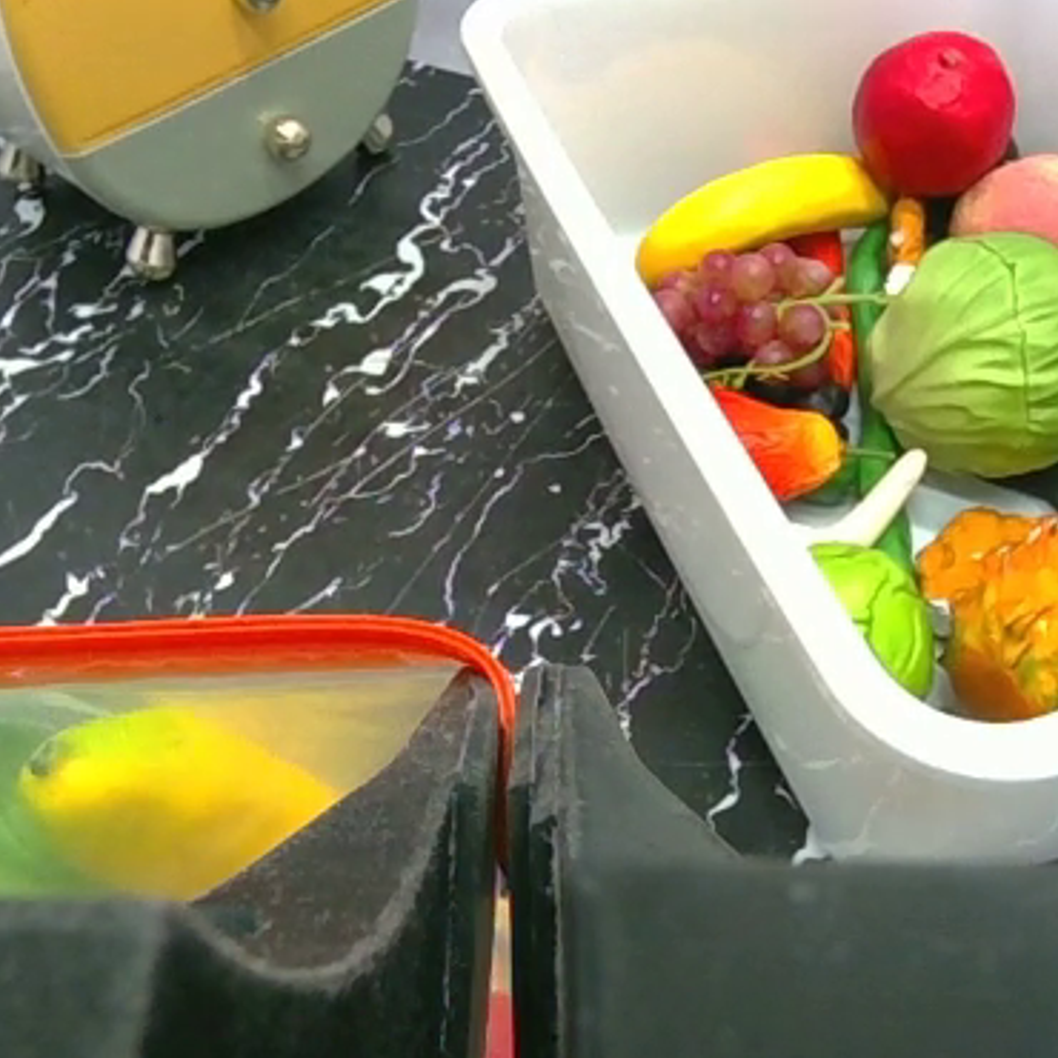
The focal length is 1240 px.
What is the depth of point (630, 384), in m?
0.458
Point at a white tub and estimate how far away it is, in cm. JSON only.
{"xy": [670, 64], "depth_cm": 58.0}
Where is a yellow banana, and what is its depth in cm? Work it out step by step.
Position in the image: (799, 193)
Opposite edges: (642, 242), (867, 178)
Apparent span = sqrt((867 - 642)^2 + (242 - 178)^2) = 234 px
Actual span ≈ 11.6 cm
Distance from the camera = focal length * actual span / apparent span = 1240 * 11.6 / 234 = 61.5 cm
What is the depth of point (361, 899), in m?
0.078
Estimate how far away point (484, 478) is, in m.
0.554
